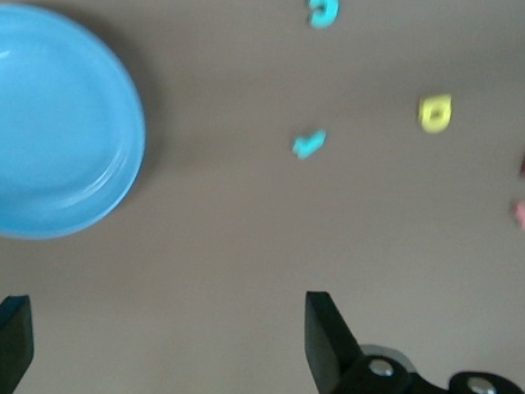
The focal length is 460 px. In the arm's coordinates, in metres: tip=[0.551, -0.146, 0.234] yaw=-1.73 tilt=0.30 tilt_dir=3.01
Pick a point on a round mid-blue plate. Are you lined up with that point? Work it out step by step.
Round mid-blue plate: at (17, 121)
Going straight down, the gripper lands at: (184, 95)
Gap right in the picture ≈ -0.142 m
Gap up in the picture ≈ -0.018 m
Picture right, in the arm's axes = (cos(yaw), sin(yaw)) = (cos(-1.73), sin(-1.73)) = (-0.159, -0.987)
Picture up, in the arm's axes = (-sin(yaw), cos(yaw)) = (0.987, -0.159)
Move = gap right × picture right + gap up × picture up = -0.142 × (-0.159, -0.987) + (-0.018) × (0.987, -0.159) = (0.005, 0.143) m
Target = tip + move = (0.551, -0.146) + (0.005, 0.143) = (0.556, -0.003) m
Length of the move = √(0.005² + 0.143²) = 0.143 m
Lined up (within 0.02 m)? 0.143 ≥ 0.02, so no
